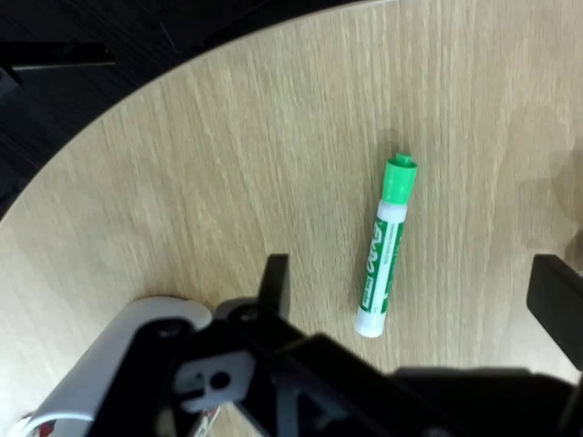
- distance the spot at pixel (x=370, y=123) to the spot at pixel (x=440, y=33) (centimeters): 6
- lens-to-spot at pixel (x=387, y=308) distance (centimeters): 28
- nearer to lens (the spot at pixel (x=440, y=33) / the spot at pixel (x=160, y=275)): spot at pixel (x=440, y=33)
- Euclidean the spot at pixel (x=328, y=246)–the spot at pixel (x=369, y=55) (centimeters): 12
